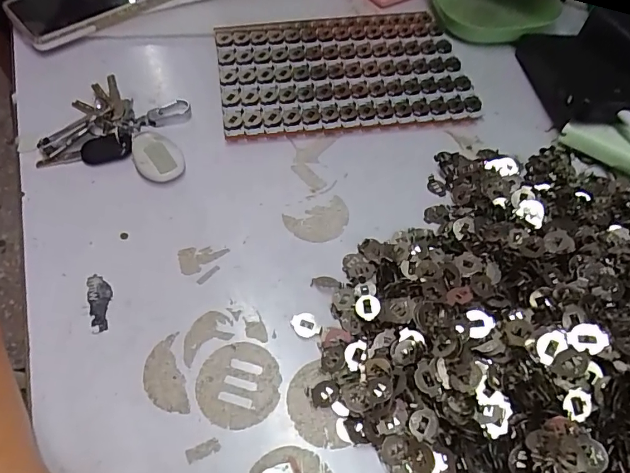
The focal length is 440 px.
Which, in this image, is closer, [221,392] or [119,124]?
[221,392]

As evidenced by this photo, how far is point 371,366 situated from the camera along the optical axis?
11.37 inches

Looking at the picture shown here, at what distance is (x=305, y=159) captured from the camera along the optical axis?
396mm

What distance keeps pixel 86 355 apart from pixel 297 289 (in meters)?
0.15

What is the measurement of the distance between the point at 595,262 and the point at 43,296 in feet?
1.24

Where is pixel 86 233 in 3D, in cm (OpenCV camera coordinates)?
(-17.9, -0.2, 34.7)

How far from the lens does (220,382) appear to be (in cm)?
28.8

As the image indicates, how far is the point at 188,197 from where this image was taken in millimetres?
371

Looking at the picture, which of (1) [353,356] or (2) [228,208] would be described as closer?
(1) [353,356]

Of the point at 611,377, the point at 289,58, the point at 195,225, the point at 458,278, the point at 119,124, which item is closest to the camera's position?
the point at 611,377

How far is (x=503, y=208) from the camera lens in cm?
34.9

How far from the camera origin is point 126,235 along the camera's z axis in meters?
0.35

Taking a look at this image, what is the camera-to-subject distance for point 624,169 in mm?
397

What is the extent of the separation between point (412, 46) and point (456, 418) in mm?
370

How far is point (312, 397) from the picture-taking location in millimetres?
285

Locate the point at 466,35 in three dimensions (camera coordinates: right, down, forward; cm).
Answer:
(16.6, -21.9, 48.6)

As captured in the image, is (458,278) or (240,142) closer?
(458,278)

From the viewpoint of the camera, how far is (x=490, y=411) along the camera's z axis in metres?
0.26

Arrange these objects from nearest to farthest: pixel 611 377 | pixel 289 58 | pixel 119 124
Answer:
pixel 611 377 < pixel 119 124 < pixel 289 58

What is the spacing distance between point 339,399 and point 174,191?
0.704 ft

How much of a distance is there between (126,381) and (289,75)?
0.31 metres

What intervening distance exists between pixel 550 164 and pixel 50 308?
1.396 feet

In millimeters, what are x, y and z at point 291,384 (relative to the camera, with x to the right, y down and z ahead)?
(-15, 96, 290)
